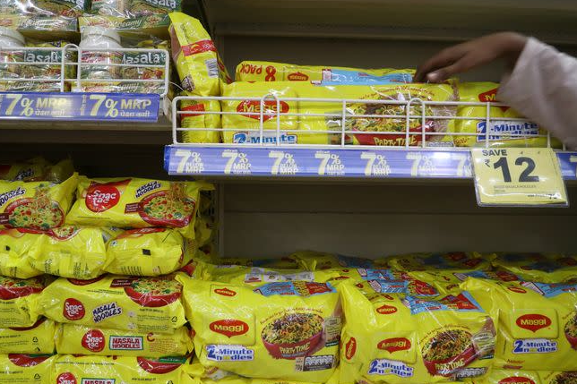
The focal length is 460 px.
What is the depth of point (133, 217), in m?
0.798
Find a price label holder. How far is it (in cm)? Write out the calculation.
Pixel: (518, 177)
Opposite edges: (474, 171), (565, 185)
Apparent span = √((565 - 474)² + (185 - 171)²) = 92 px
True span ≈ 13.5 cm
Depth = focal length · true span / apparent span = 460 · 13.5 / 92 = 67.5 cm
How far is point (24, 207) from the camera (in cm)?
80.2
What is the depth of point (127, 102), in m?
0.685
